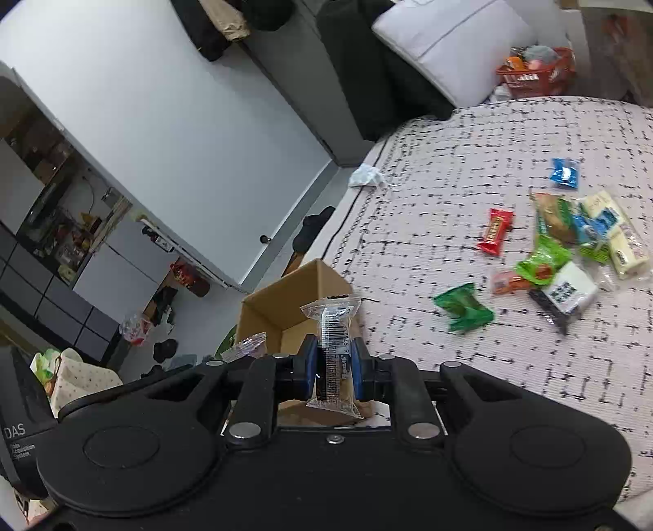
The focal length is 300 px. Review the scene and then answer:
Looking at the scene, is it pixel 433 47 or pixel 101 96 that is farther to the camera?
pixel 101 96

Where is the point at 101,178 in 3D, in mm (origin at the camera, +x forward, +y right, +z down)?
(2180, -2220, -861)

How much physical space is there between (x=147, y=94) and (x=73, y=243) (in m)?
1.849

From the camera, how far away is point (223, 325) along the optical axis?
152.9cm

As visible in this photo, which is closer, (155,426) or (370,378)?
(155,426)

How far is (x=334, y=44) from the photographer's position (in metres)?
0.581

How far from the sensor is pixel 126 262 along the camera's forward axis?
2104 mm

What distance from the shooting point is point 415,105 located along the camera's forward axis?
0.597 m

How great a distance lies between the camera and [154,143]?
1.115 metres

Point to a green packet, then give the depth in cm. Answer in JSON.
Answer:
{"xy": [463, 306], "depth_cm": 31.1}

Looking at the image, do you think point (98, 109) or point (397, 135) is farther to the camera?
point (98, 109)

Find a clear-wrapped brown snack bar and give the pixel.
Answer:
(333, 360)

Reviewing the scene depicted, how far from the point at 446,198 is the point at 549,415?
45.6cm

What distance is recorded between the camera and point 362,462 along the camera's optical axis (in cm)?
4.9

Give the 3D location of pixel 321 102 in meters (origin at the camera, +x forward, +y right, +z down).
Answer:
(1.423, -0.068, -0.863)

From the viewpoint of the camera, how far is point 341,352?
12.9 cm

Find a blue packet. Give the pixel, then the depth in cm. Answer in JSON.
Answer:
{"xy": [565, 174], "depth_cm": 32.0}

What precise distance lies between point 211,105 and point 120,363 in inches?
95.10

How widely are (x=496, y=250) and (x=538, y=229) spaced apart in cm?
7.0

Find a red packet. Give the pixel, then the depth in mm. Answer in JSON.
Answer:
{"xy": [496, 231], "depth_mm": 358}

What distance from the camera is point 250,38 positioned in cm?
119.1
